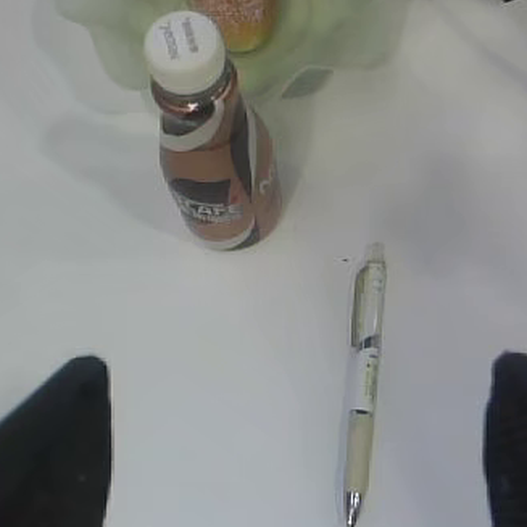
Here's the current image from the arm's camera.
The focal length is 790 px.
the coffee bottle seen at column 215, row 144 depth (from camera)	14.2 in
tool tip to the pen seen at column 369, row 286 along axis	11.2 in
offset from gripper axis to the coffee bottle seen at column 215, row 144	1.4 in left and 1.2 in down
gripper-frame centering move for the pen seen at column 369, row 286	1.7 in right and 4.9 in down
